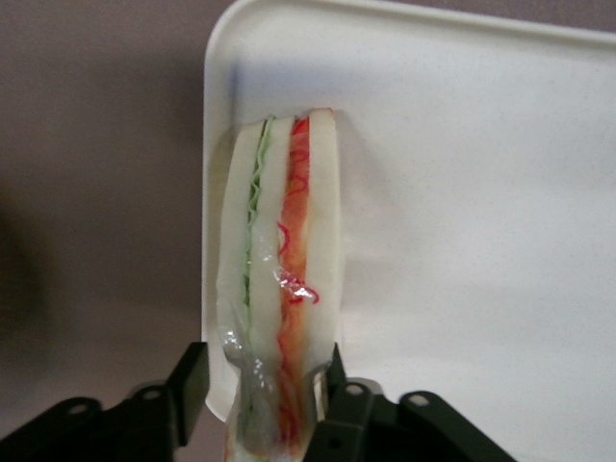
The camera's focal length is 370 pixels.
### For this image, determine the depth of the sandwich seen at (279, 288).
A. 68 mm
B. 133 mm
B.

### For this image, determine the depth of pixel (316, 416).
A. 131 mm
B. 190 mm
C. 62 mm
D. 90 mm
A.

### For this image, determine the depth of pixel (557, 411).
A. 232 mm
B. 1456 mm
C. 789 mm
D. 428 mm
A.

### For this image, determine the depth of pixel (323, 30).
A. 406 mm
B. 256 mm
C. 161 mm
C.

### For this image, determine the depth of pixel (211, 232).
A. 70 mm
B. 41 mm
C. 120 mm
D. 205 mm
D.

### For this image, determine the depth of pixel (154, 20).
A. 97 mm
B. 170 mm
B.

